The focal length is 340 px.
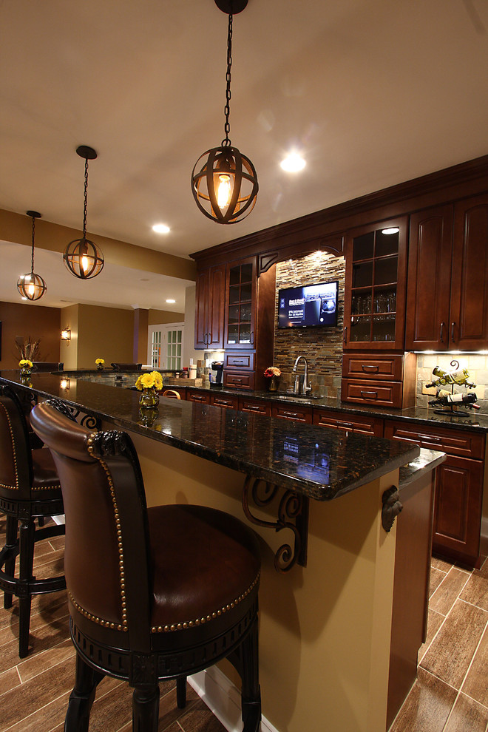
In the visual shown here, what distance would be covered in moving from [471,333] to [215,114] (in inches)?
90.4

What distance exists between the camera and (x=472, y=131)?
7.06ft

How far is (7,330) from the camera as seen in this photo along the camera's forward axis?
372 inches

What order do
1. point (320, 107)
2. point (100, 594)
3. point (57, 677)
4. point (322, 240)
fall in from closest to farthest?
point (100, 594)
point (57, 677)
point (320, 107)
point (322, 240)

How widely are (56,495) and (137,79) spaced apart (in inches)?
84.9

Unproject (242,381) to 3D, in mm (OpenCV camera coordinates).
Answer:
(-24, 193, 4352)

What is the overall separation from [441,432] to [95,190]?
11.6ft

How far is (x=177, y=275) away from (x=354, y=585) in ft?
16.2

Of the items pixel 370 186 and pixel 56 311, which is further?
pixel 56 311

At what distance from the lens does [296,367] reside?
12.5 feet

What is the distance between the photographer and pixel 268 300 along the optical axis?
428 cm

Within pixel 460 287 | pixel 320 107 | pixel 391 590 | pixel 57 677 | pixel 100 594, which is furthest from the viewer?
pixel 460 287

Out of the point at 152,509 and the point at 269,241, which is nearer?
the point at 152,509

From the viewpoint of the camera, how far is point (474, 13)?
1.45m

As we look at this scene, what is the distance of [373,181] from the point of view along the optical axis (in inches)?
111

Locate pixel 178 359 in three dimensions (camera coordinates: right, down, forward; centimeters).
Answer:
(-176, -17, 921)

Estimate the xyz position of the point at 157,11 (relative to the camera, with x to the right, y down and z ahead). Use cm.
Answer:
(-37, -153, 148)

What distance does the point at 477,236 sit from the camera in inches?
98.1

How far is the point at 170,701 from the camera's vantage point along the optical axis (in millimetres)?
1292

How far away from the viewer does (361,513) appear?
0.87 metres

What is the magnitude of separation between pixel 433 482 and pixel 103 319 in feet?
33.0

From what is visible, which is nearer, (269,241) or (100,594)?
(100,594)

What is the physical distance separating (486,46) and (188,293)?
4.90 metres
